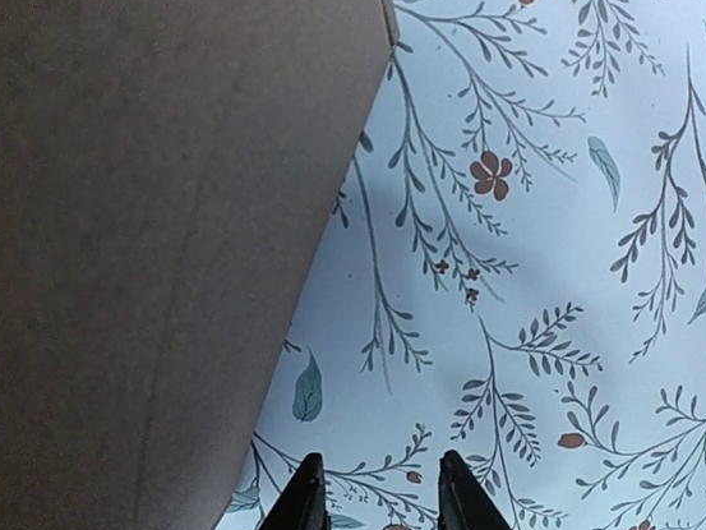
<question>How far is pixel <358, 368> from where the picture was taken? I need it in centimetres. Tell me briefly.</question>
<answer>I'd say 14.3 cm.</answer>
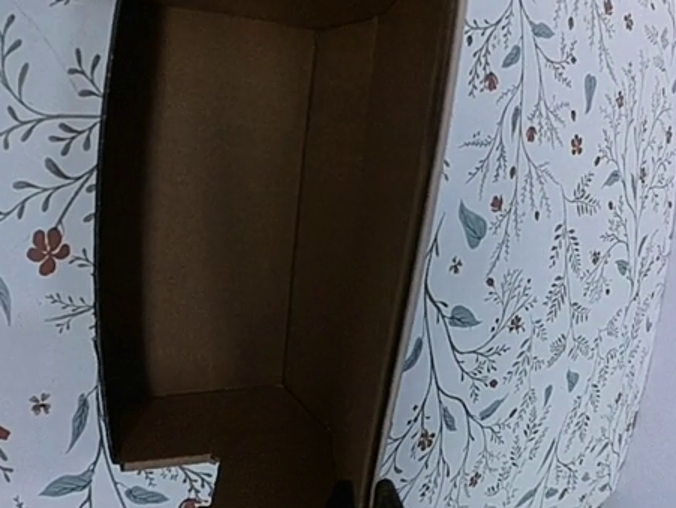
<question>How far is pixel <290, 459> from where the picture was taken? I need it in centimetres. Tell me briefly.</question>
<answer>I'd say 18.0 cm.</answer>
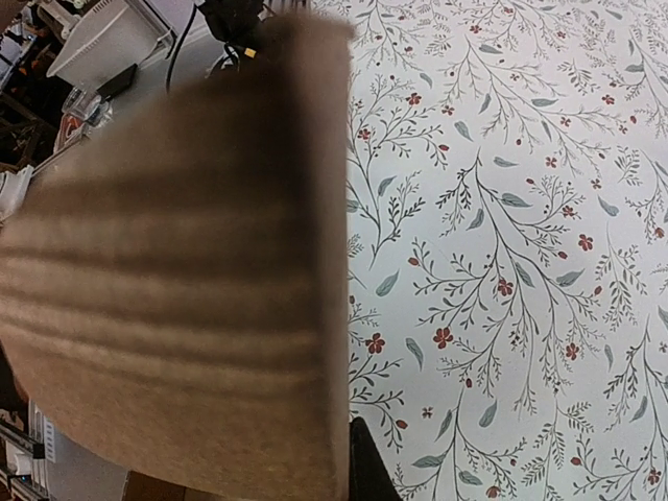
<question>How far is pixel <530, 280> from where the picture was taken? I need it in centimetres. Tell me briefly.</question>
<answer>I'd say 29.4 cm.</answer>
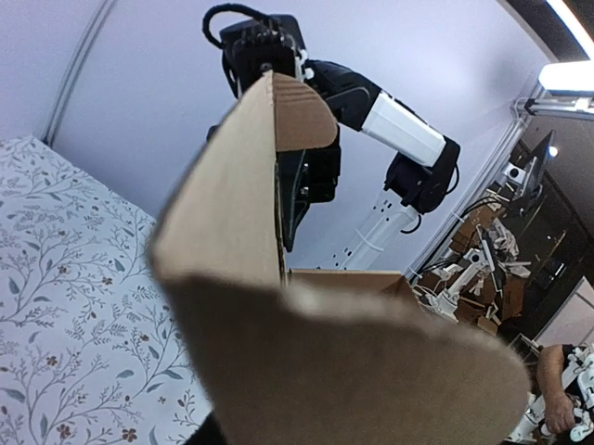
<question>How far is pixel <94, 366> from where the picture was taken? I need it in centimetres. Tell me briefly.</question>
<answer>I'd say 29.9 cm.</answer>
